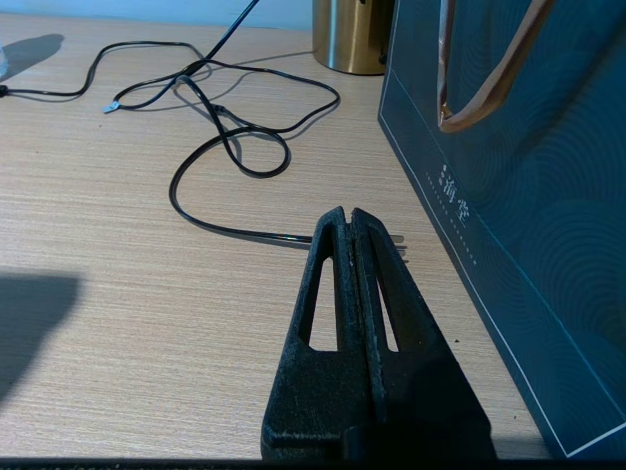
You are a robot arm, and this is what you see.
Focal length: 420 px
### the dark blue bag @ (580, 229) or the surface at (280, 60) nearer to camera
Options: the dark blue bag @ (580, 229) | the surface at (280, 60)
the dark blue bag @ (580, 229)

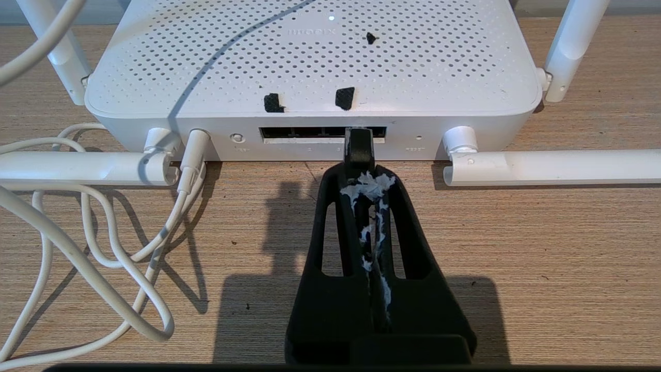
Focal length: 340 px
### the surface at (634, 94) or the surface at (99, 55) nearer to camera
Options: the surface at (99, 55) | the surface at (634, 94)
the surface at (634, 94)

